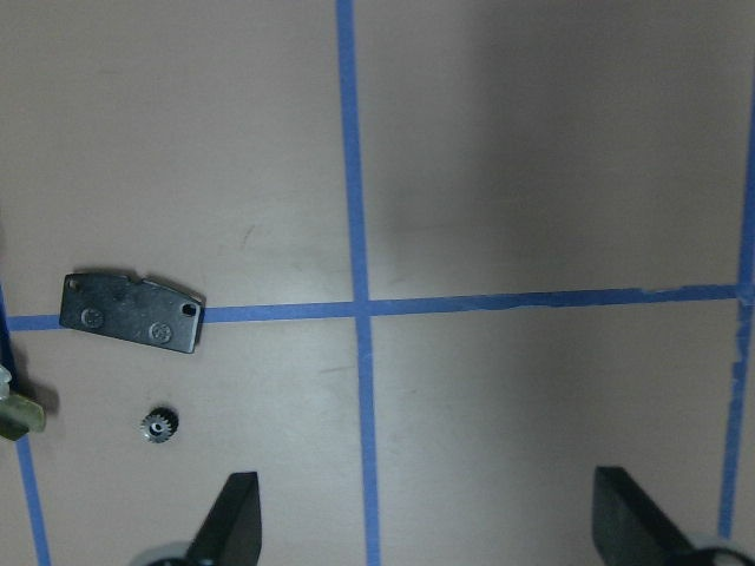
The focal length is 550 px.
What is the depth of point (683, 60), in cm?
31.5
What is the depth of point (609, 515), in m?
0.134
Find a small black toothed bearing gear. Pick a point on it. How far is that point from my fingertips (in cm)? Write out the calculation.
Where the fingertips would meet: at (423, 481), depth ≈ 16.0 cm
Small black toothed bearing gear: at (161, 423), depth ≈ 36.2 cm
Forward = object depth - fingertip depth = 36.2 - 16.0 = 20.2 cm
Right of the fingertips ≈ -15.8 cm
Down from the fingertips ≈ 3.4 cm
Total distance = √(forward² + right² + down²) = √(20.2² + (-15.8)² + 3.4²) = 25.9 cm
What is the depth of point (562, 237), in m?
0.338
